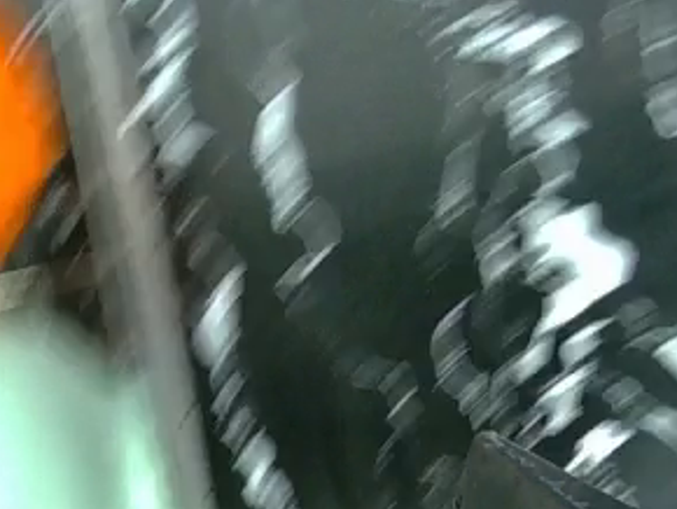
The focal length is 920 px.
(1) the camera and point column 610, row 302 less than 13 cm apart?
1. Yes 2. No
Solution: 2
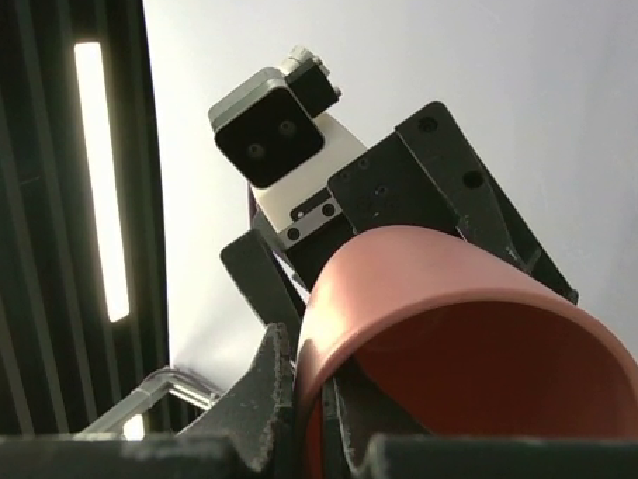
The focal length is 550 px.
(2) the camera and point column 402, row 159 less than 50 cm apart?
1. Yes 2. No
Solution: 1
